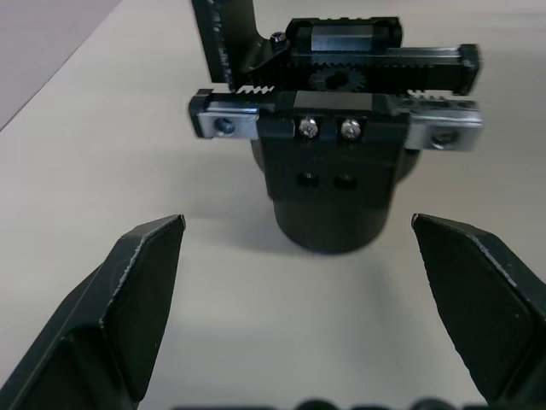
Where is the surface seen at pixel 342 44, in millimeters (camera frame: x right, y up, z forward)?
(22, 49, 104)

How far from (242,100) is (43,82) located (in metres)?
0.205

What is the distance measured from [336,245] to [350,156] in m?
0.045

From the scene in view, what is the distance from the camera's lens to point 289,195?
98 millimetres

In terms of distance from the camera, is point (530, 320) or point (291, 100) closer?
point (530, 320)

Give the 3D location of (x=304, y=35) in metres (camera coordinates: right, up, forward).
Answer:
(0.011, 0.052, 0.105)

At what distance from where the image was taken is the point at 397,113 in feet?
0.269

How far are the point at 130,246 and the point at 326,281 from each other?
6.9 centimetres

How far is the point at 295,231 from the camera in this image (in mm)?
123

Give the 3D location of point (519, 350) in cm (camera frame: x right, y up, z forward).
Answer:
(4.5, -2.7, 6.0)

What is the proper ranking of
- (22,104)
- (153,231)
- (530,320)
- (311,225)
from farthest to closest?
(22,104) → (311,225) → (153,231) → (530,320)

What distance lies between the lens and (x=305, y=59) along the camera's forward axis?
0.345 ft

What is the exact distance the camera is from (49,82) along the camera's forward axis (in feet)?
0.751

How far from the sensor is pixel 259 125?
86 mm

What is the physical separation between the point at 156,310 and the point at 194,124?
5.0 centimetres

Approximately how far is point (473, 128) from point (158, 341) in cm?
9.2

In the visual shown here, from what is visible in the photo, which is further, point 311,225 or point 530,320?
point 311,225

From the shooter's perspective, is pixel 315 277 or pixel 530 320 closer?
pixel 530 320

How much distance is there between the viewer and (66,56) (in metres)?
0.243

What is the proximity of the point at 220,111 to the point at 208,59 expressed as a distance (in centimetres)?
1.4

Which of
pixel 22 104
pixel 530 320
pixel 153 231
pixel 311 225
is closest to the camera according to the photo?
pixel 530 320

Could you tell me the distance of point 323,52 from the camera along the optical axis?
10.5 cm

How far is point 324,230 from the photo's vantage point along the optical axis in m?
0.114
